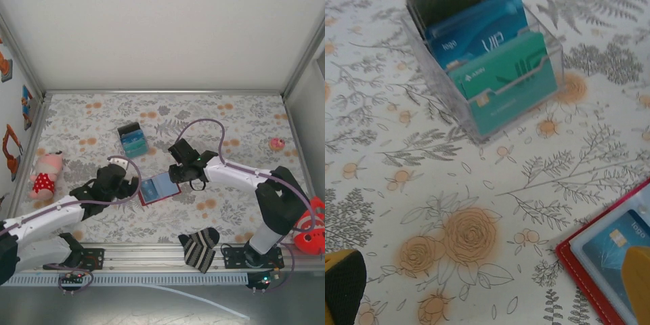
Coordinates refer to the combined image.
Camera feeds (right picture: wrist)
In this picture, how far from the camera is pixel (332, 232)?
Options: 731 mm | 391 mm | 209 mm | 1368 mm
209 mm
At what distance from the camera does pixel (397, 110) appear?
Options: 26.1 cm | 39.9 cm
26.1 cm
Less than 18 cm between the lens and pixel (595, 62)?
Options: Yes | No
No
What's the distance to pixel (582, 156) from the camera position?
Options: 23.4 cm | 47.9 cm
23.4 cm
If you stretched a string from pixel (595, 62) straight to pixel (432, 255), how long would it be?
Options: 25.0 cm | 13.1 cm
25.0 cm
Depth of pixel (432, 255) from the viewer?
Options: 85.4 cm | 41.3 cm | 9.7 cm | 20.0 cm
20.0 cm
